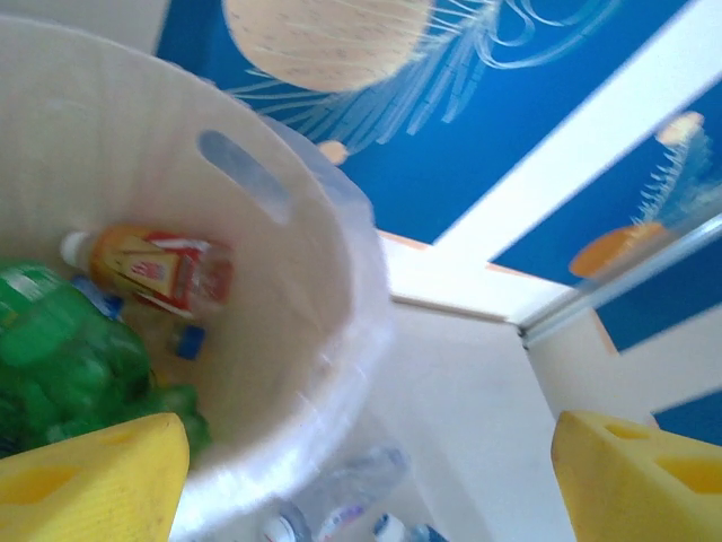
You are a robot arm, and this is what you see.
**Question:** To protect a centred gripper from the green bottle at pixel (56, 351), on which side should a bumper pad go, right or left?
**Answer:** Left

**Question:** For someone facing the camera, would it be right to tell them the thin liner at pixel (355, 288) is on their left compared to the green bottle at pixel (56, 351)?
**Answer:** Yes

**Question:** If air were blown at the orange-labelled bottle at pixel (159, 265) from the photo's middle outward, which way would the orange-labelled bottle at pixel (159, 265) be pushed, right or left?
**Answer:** Left

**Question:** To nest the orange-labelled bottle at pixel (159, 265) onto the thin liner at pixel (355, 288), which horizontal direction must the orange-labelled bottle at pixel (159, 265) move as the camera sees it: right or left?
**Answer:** Right

